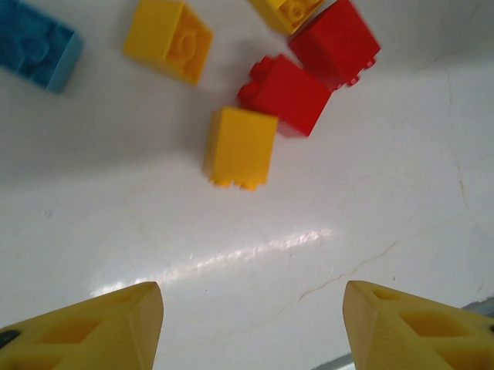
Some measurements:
Cropping in from just one edge, from which edge, top or bottom, would the red lego at (283, 92) survive longer than the yellow brick at (283, 15)?
top
If I draw an arrow from the yellow lego at (168, 38) to the gripper, does it point right or left?
right
In a copy of this image mirrored top-to-bottom, is the red lego at (283, 92) to the left or right of the blue lego at (40, 49)?
right
Would the blue lego at (40, 49) have to move leftward in the picture to reach its centre?
no
